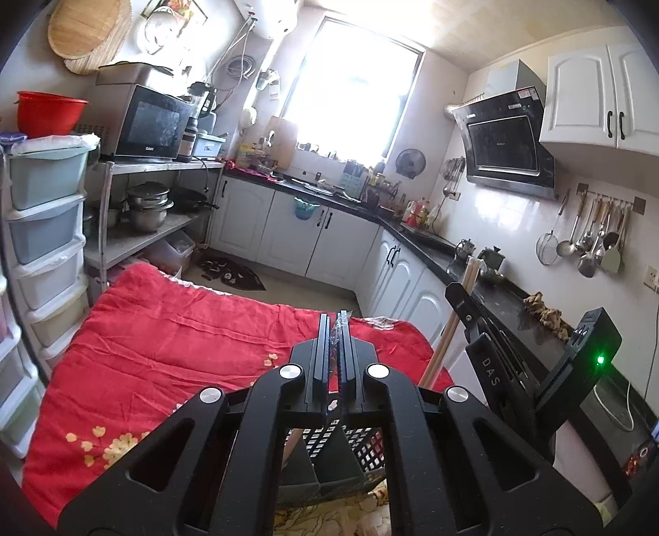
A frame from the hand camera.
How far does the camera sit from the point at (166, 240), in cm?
126.0cm.

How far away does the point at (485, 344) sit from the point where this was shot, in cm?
13.0cm.

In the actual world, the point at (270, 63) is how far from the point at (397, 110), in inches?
52.1in.

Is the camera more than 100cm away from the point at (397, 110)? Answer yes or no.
Yes.

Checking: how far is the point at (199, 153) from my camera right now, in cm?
129.9cm.

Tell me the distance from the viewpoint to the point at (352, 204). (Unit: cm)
197.4cm.

